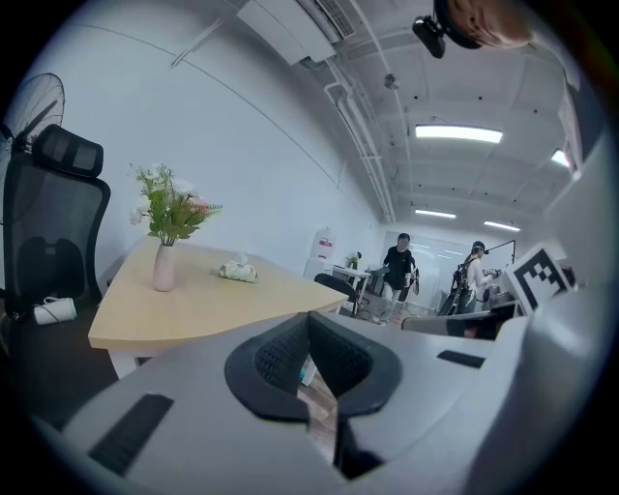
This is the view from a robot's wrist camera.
**What depth does the camera see the surface at <362, 204> at? Report lengths in meters. Leave out the unit.**
3.29

**Measure how far the surface at <232, 309> and the surface at <391, 136> are from each other. Report lengths in meters. Leave out the unit.**
3.75

**what's the real distance the surface at <254, 283> to the surface at <362, 204>
Report lengths in meters. Leave out the unit.**
3.28

**Estimate the camera's range to the surface at <254, 283>. Report lengths in meters. Leave out the unit.**
0.61

**Estimate the camera's range to the surface at <367, 153>. Report lengths in meters. Leave out the unit.**
2.07

**What's the z-distance of the surface at <427, 245> from the camera? Report lengths in meters. Leave out the unit.**
4.05

**Please report the distance between the lens and the surface at <391, 136>. Report lengths in meters. Leave out the unit.**
2.41

**Give me the direct distance from the surface at <427, 245> to the surface at <367, 153>. Report lengths in meters. Leave out the unit.**
3.93

